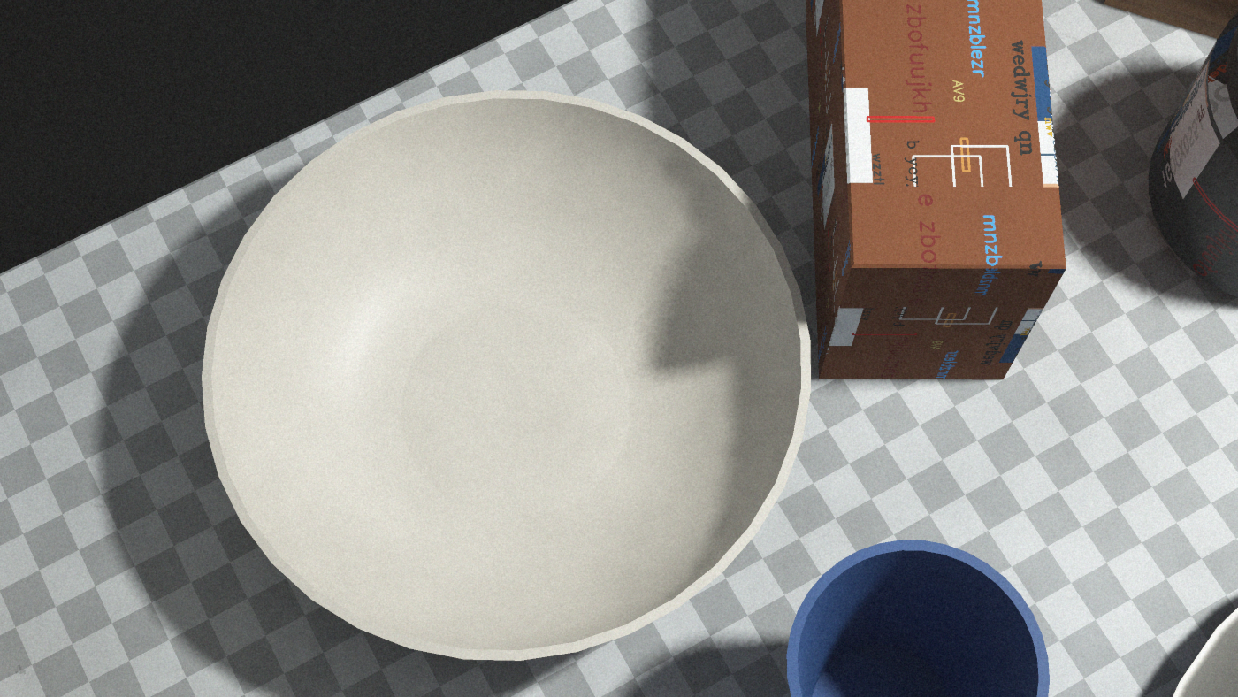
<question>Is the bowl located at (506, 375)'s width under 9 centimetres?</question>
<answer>No.</answer>
